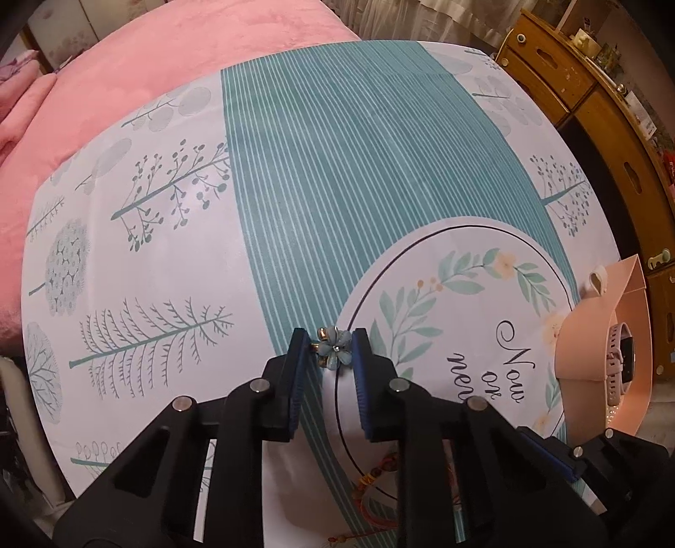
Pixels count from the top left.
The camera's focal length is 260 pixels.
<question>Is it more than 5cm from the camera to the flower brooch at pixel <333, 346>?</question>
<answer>Yes</answer>
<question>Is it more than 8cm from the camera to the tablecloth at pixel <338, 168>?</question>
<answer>Yes</answer>
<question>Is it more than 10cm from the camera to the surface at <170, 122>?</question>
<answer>Yes</answer>
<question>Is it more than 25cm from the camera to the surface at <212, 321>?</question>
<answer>No</answer>
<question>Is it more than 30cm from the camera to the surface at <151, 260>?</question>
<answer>No</answer>
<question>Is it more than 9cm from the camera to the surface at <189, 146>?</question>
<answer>Yes</answer>
